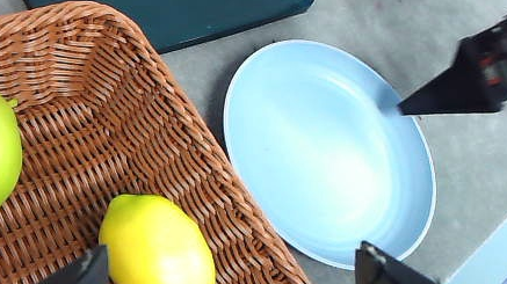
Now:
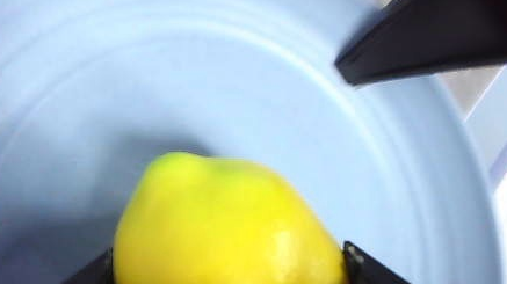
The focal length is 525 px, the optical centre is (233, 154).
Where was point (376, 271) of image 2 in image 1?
on the gripper
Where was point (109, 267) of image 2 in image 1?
on the gripper
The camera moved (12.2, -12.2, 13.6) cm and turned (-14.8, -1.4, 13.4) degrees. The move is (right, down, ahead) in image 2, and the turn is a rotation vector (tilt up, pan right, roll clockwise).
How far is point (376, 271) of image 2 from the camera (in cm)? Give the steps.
Match in image 1: it moves with the camera, so can't triangulate
Estimated depth ≈ 11.2 cm
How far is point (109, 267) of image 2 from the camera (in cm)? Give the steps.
Match in image 1: it moves with the camera, so can't triangulate
Estimated depth ≈ 11.7 cm
